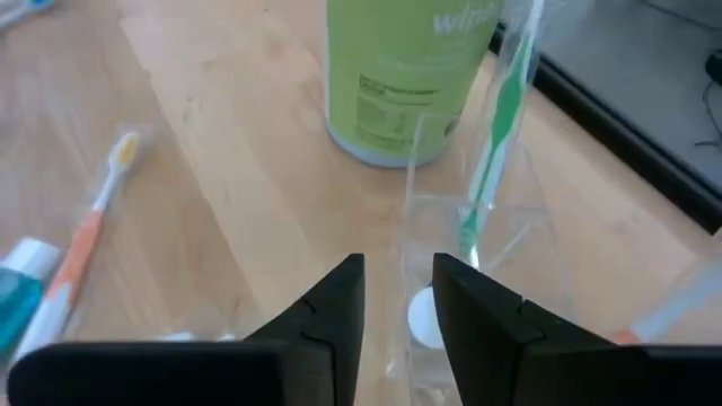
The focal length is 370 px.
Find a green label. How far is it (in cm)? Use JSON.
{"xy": [407, 44], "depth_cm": 18.4}
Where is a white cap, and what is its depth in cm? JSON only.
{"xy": [34, 257], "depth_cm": 20.7}
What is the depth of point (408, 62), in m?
0.19
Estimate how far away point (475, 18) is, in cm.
17.8
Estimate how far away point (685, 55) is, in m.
1.84
